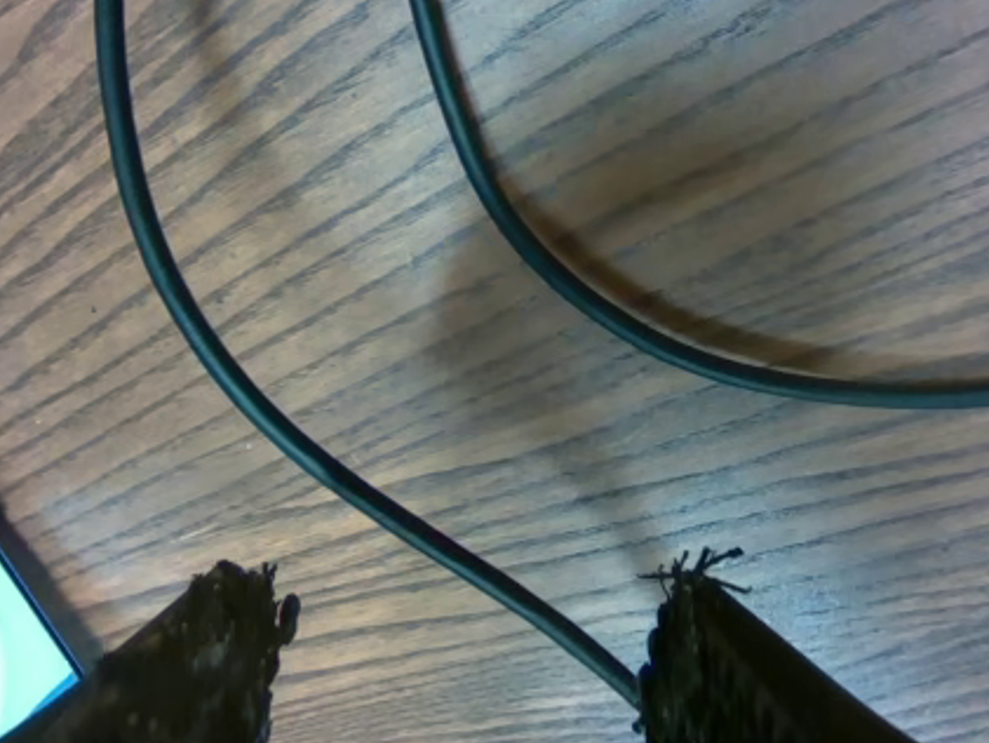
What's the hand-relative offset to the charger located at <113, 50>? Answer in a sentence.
For the tool tip to get to the charger located at <113, 50>, move it 6.7 centimetres left, 6.0 centimetres up and 7.6 centimetres forward.
